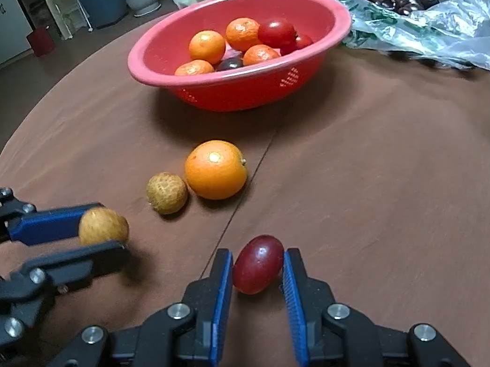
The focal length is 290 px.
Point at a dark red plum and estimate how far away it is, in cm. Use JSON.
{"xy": [257, 264], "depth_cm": 11.6}
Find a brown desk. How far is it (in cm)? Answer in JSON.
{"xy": [419, 196], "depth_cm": 15.9}
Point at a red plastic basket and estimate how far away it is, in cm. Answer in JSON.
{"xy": [292, 79], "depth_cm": 19.6}
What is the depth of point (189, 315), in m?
0.08
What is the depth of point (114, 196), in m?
0.20
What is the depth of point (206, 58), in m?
0.26
